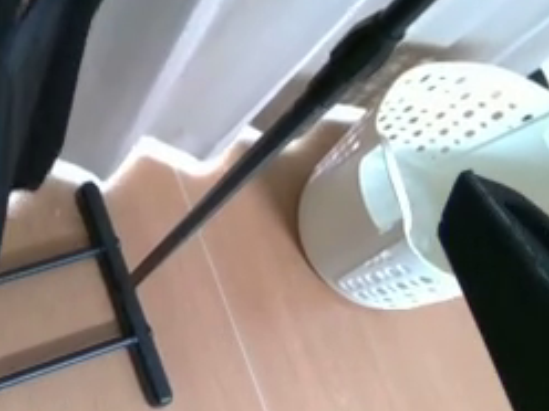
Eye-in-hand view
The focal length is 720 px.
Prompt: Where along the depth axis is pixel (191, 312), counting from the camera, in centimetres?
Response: 127.7 centimetres

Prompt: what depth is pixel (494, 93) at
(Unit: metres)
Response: 1.350 metres

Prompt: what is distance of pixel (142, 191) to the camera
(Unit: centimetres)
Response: 133.3 centimetres

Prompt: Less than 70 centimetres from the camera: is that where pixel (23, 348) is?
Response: no

